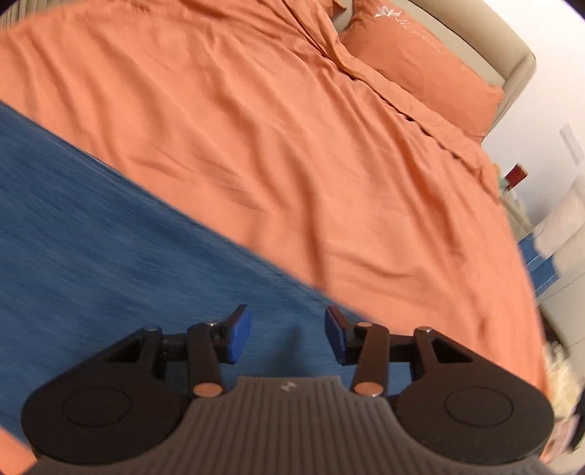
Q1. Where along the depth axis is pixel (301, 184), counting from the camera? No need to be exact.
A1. Pixel (301, 184) sits about 273 millimetres away.

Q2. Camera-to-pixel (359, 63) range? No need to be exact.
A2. About 590 millimetres.

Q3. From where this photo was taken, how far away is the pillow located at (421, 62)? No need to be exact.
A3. Close to 632 millimetres.

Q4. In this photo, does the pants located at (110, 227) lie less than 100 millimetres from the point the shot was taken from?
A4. no

